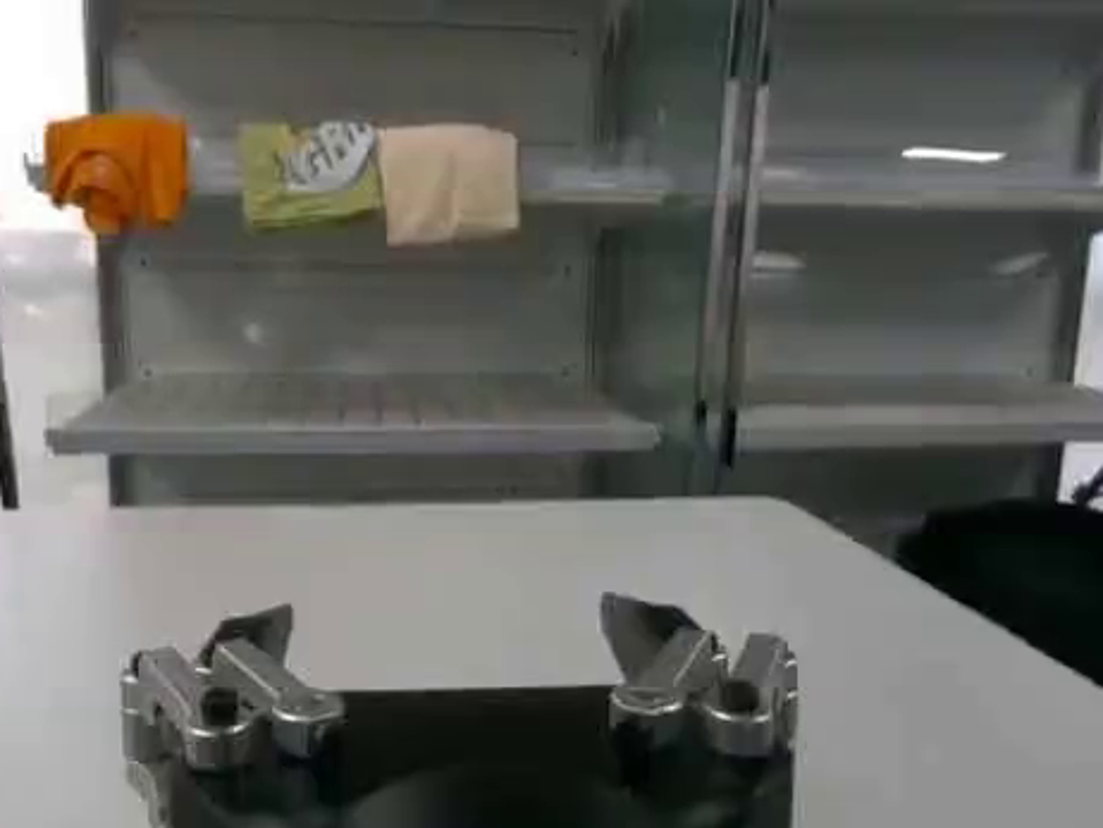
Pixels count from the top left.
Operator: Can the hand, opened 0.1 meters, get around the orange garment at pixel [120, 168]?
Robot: no
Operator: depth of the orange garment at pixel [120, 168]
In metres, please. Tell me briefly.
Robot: About 1.048 meters from the camera.
